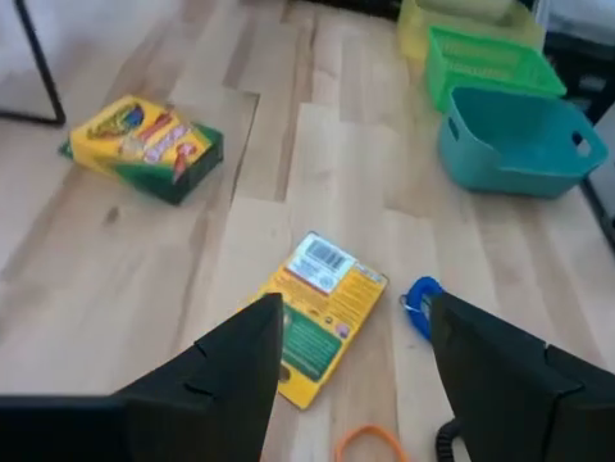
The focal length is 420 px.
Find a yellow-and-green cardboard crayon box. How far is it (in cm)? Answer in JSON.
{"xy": [141, 145], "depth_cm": 32.9}
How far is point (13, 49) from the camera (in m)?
0.417
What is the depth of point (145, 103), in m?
0.363
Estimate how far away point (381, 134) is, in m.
0.444
